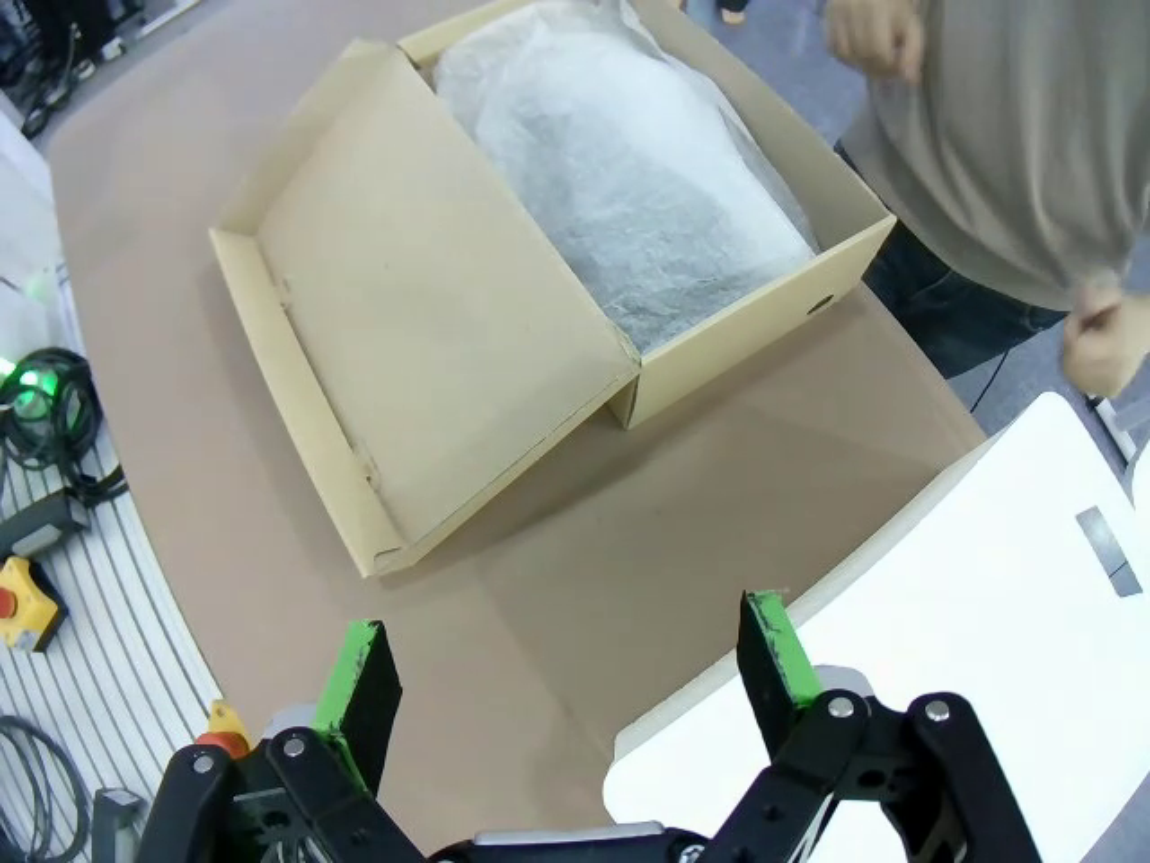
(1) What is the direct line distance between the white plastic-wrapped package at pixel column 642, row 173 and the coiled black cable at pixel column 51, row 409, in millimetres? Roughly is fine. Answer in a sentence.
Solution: The Euclidean distance from the white plastic-wrapped package at pixel column 642, row 173 to the coiled black cable at pixel column 51, row 409 measures 669 millimeters.
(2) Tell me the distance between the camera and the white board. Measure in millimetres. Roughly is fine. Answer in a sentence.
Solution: Measured from the camera, the white board is 408 millimeters away.
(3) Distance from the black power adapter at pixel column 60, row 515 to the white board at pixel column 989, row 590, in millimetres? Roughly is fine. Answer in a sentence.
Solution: The direct distance between the white board at pixel column 989, row 590 and the black power adapter at pixel column 60, row 515 works out to 871 millimeters.
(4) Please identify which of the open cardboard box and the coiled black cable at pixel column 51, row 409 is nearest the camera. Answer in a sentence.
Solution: Between the open cardboard box and the coiled black cable at pixel column 51, row 409, the one more in the foreground is the open cardboard box.
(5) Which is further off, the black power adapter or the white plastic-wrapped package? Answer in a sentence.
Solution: Of the black power adapter and the white plastic-wrapped package, the one farther from the camera is the black power adapter.
